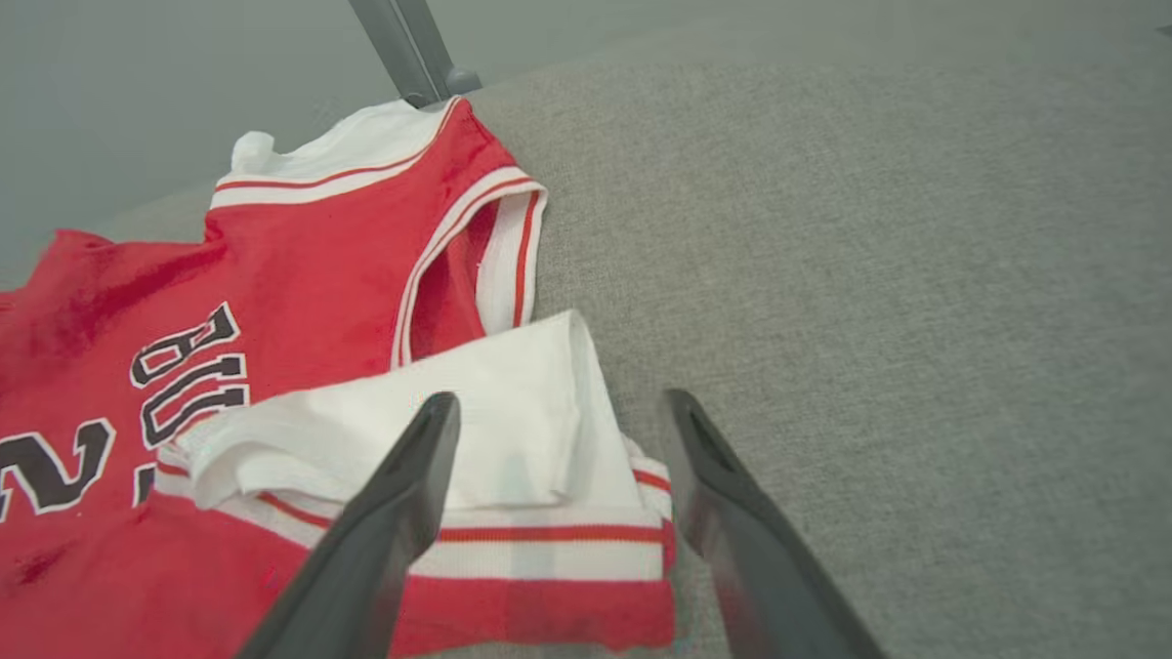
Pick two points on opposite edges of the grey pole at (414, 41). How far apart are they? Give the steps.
True size ≈ 7.4 cm
Edges: (381, 61), (437, 29)
Apparent size = √((437 - 381)² + (61 - 29)²) = 64 px
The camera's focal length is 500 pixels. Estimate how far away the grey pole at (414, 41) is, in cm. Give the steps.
Distance = focal length × true size / apparent size = 500 × 7.4 / 64 = 57.8 cm
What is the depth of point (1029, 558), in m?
0.12
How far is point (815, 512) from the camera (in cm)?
13.7
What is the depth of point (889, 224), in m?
0.18
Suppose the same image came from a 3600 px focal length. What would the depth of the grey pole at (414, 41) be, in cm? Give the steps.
Distance = focal length × true size / apparent size = 3600 × 7.4 / 64 = 416.2 cm
